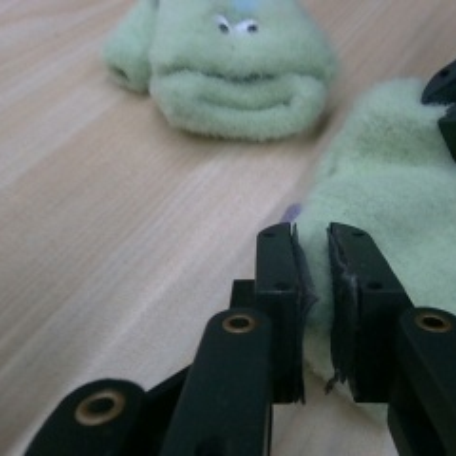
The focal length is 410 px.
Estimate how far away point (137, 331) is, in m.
0.118
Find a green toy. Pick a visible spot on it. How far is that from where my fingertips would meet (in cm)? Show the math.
Where the fingertips would meet: pixel (312, 255), depth ≈ 11.4 cm
Green toy: pixel (230, 59), depth ≈ 14.4 cm
Forward = object depth - fingertip depth = 14.4 - 11.4 = 3.0 cm
Right of the fingertips ≈ -2.6 cm
Down from the fingertips ≈ -6.6 cm
Total distance = √(forward² + right² + down²) = √(3.0² + (-2.6)² + (-6.6)²) = 7.7 cm
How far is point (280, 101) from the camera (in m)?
0.151
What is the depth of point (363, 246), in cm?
8.8
